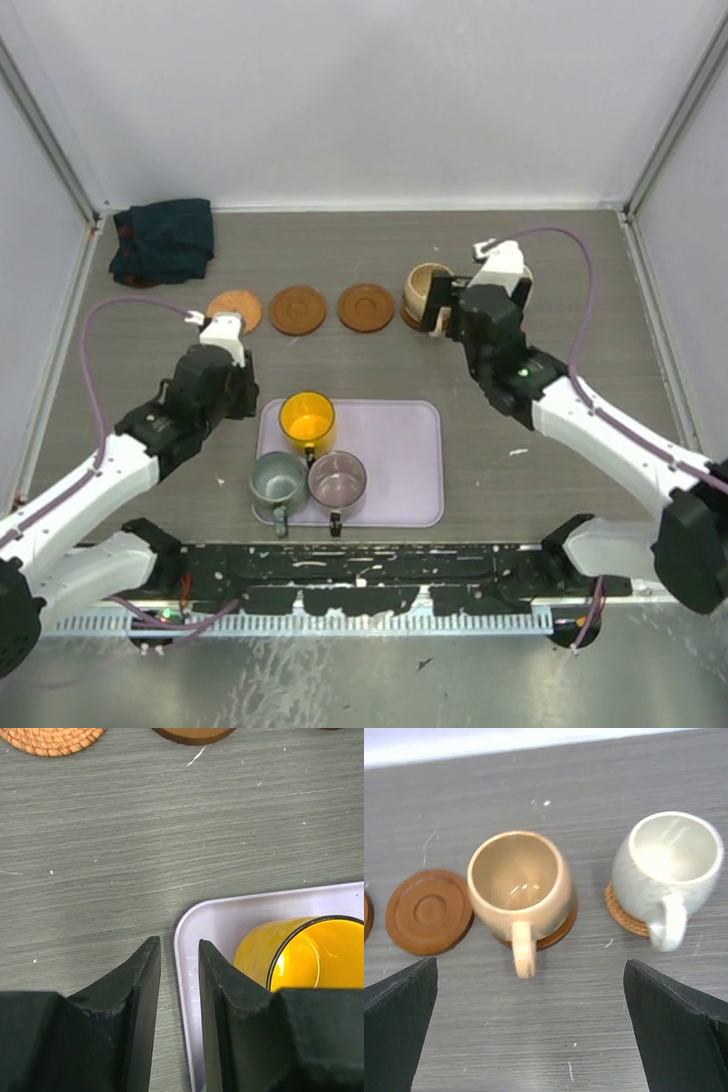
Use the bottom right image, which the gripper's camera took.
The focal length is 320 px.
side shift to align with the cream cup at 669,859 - 0.14 meters right.
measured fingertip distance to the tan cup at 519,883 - 0.22 meters.
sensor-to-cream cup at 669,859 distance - 0.33 meters.
